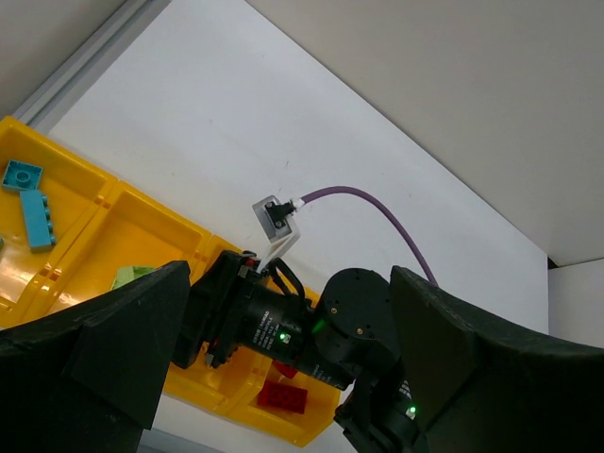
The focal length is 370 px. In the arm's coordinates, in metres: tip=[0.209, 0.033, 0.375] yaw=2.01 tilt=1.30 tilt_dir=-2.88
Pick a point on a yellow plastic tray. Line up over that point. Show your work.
Yellow plastic tray: at (99, 249)
Spot straight below the gripper: (138, 336)
Gap right in the image: about -0.059 m
Gap up in the image: about 0.097 m
Image right, in the arm's axes = (cos(yaw), sin(yaw)) = (cos(2.01), sin(2.01)) = (-0.425, 0.905)
Image up, in the arm's axes = (-sin(yaw), cos(yaw)) = (-0.905, -0.425)
Move = gap right * image right + gap up * image up = -0.059 * (-0.425, 0.905) + 0.097 * (-0.905, -0.425) = (-0.063, -0.095) m
Goal = tip + move = (0.209, 0.033) + (-0.063, -0.095) = (0.146, -0.062) m
Distance to move = sqrt((-0.063)^2 + (-0.095)^2) = 0.114 m
Lined up already (within 0.02 m)? 0.114 >= 0.02, so no
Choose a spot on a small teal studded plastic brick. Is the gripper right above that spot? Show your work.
Small teal studded plastic brick: at (22, 176)
Spot straight below the gripper: (138, 336)
Gap right in the image: about -0.151 m
Gap up in the image: about 0.163 m
Image right, in the arm's axes = (cos(yaw), sin(yaw)) = (cos(2.01), sin(2.01)) = (-0.425, 0.905)
Image up, in the arm's axes = (-sin(yaw), cos(yaw)) = (-0.905, -0.425)
Move = gap right * image right + gap up * image up = -0.151 * (-0.425, 0.905) + 0.163 * (-0.905, -0.425) = (-0.083, -0.206) m
Goal = tip + move = (0.209, 0.033) + (-0.083, -0.206) = (0.126, -0.173) m
Distance to move = sqrt((-0.083)^2 + (-0.206)^2) = 0.222 m
Lined up (within 0.02 m)? 0.222 >= 0.02, so no
